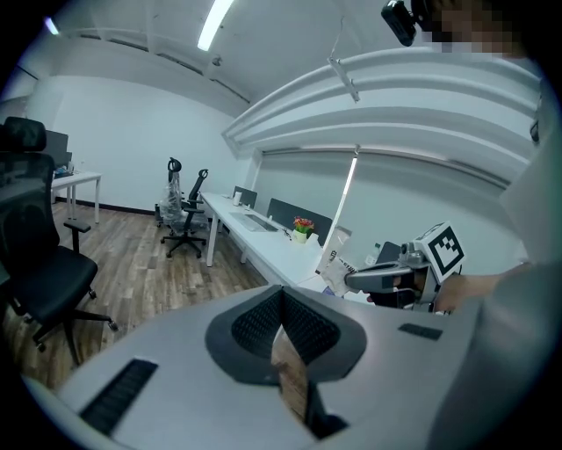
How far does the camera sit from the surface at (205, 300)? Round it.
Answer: The depth is 40 inches.
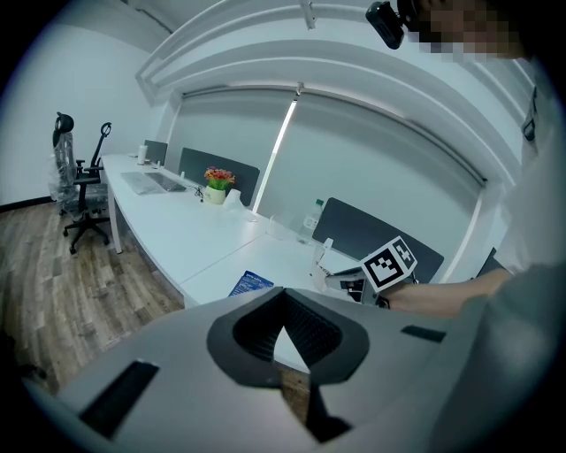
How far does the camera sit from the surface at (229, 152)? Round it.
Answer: The depth is 44 inches.
